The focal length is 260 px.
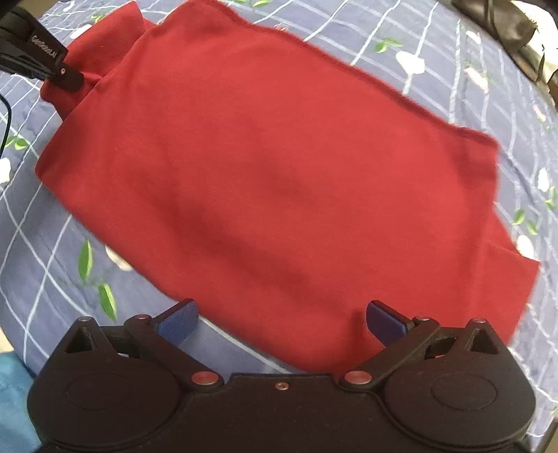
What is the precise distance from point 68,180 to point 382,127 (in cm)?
27.5

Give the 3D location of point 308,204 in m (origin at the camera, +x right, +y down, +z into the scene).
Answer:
(0.018, -0.025, 0.181)

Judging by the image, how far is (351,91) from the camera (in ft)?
0.659

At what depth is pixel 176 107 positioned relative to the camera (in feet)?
0.610

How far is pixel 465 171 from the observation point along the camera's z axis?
0.643ft

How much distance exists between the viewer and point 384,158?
0.638 ft

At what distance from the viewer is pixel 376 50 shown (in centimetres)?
25.4

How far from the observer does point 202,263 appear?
0.166 meters

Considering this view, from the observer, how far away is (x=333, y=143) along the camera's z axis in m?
0.189

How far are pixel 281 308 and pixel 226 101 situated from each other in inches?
6.50

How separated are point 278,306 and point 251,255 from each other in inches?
1.47

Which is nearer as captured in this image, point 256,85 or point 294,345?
point 294,345

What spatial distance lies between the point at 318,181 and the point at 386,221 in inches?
2.37

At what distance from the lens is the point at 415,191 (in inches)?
7.64

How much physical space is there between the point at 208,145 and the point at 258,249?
0.291 ft

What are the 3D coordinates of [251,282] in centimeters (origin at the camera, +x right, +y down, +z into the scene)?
(-2.0, 2.7, 16.4)

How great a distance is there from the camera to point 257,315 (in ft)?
0.524

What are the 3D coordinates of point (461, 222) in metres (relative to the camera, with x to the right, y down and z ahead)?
(0.158, -0.016, 0.190)

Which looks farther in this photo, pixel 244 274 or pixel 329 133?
pixel 329 133

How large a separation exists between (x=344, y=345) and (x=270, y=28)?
0.294m

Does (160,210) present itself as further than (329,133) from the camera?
No
